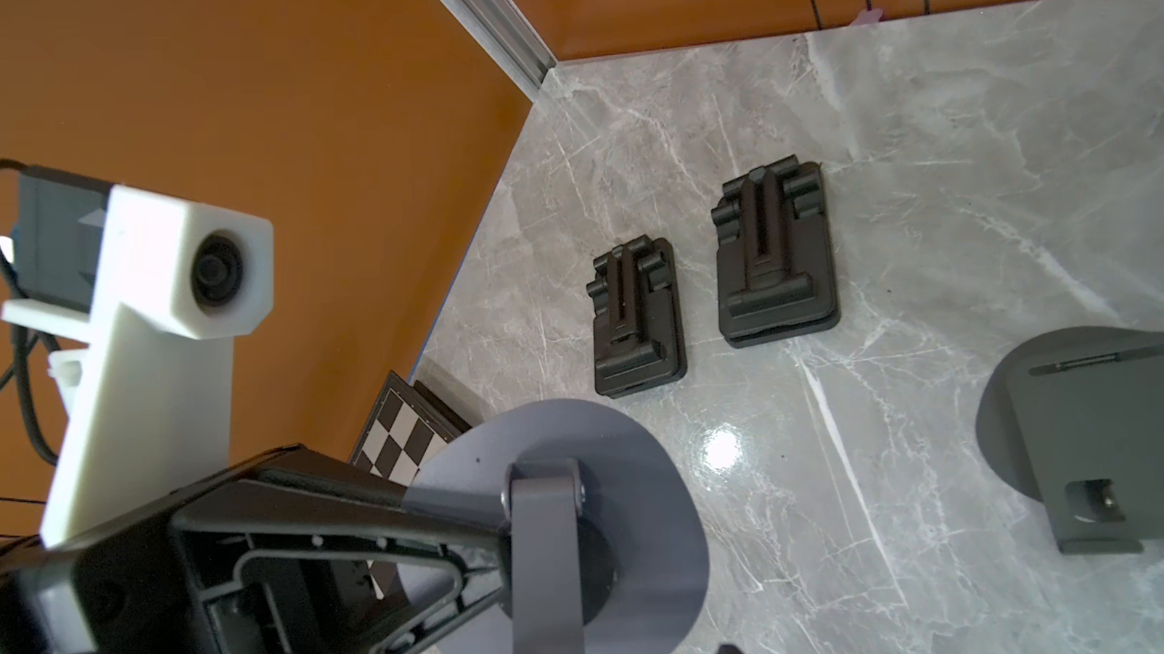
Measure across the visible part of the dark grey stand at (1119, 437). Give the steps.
True size ~ 9.1 cm
Opposite edges: (1119, 328), (1119, 552)
Size in pixels = 552 - 328 = 224 px
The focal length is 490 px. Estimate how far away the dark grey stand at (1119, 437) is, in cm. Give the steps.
Distance = focal length * true size / size in pixels = 490 * 9.1 / 224 = 19.9 cm
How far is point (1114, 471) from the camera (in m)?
0.20
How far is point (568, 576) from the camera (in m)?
0.11
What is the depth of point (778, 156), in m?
0.36
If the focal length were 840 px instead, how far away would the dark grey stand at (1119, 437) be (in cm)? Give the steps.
Distance = focal length * true size / size in pixels = 840 * 9.1 / 224 = 34.1 cm
